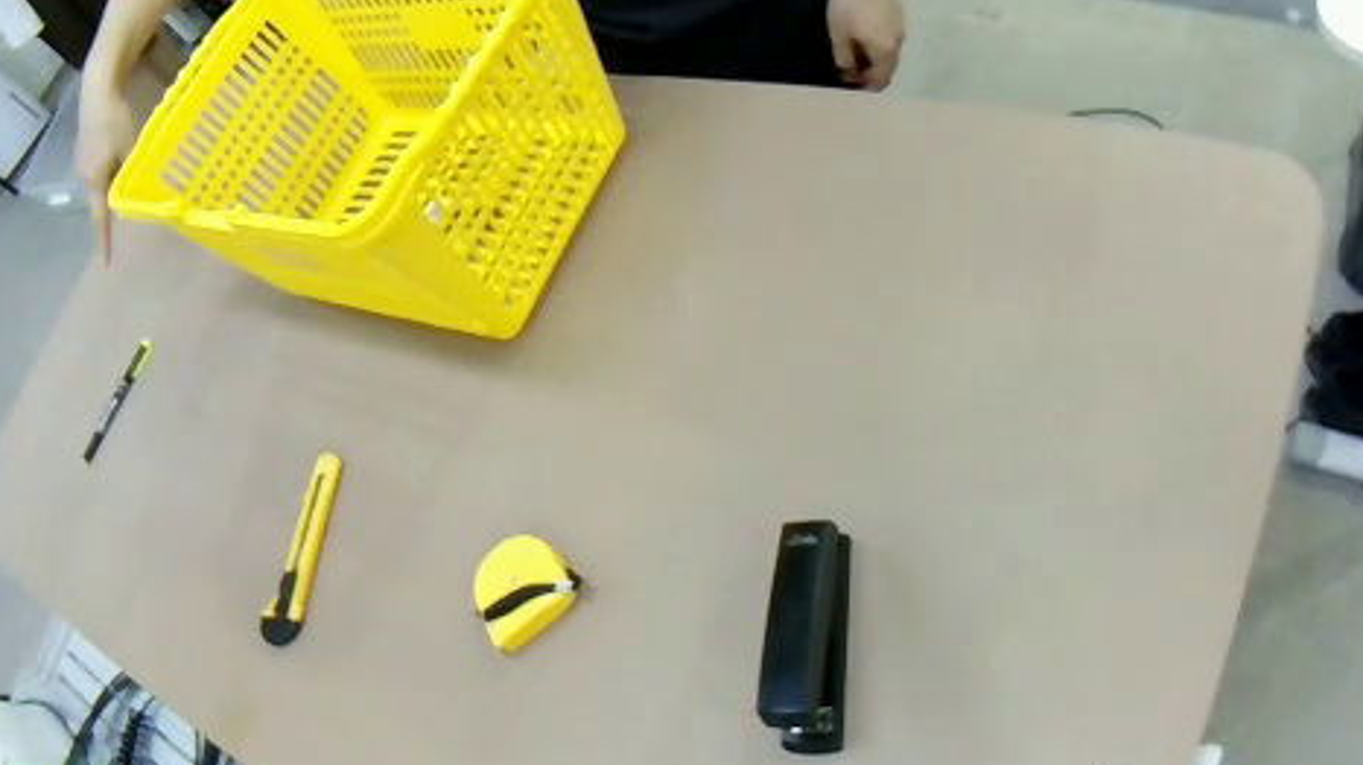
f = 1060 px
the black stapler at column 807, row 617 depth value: 529 mm
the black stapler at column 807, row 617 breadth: 40 mm
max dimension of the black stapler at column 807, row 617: 120 mm
